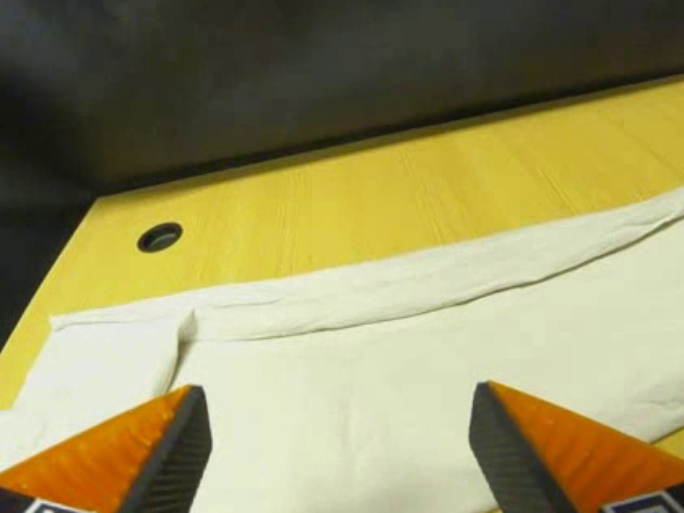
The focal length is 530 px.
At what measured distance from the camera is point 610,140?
1.565 feet

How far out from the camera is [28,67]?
439 mm

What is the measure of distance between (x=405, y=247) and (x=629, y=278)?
0.590ft

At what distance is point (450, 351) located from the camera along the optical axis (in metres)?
0.32

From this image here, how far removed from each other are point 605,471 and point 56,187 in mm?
660

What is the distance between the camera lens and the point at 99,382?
1.167ft

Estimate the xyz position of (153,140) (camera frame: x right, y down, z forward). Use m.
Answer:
(-0.214, -0.143, 0.547)

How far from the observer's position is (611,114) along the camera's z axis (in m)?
0.52

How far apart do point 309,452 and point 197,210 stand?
0.36 meters

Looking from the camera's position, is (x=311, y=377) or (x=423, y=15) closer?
(x=311, y=377)

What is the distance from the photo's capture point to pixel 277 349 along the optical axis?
352 mm

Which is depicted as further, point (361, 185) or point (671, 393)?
point (361, 185)

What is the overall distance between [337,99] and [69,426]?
44.2 centimetres

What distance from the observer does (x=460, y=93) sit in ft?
1.81

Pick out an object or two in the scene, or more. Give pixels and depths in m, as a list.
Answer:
- black cloth wall [273, 51]: 0.484 m
- trousers [436, 359]: 0.316 m

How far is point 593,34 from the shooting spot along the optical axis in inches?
20.36

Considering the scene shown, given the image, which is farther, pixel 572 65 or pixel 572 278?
pixel 572 65

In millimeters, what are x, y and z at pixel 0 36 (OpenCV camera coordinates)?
(-353, -238, 403)
